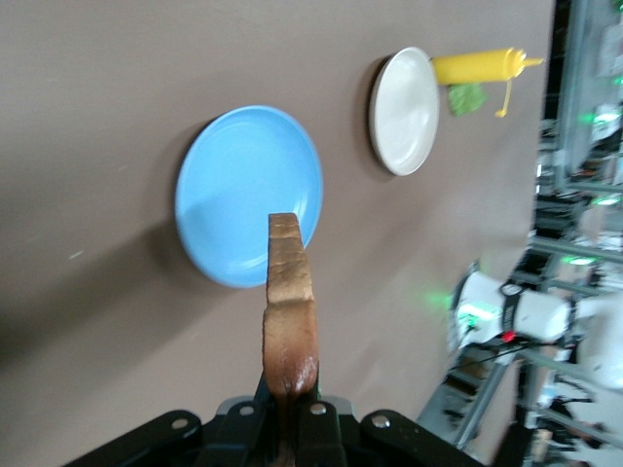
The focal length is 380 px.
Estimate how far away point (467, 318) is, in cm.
102.8
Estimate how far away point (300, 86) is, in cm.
47.3
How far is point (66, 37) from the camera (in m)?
0.287
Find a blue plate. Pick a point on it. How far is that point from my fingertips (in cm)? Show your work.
Where the fingertips would meet: at (290, 380), depth: about 16.4 cm
Blue plate: at (251, 165), depth: about 43.2 cm
Ahead = object depth - fingertip depth = 43.2 - 16.4 = 26.8 cm
Right of the fingertips: about -6.2 cm
Down from the fingertips: about -14.5 cm
Total distance = sqrt(ahead^2 + right^2 + down^2) = sqrt(26.8^2 + (-6.2)^2 + (-14.5)^2) = 31.1 cm
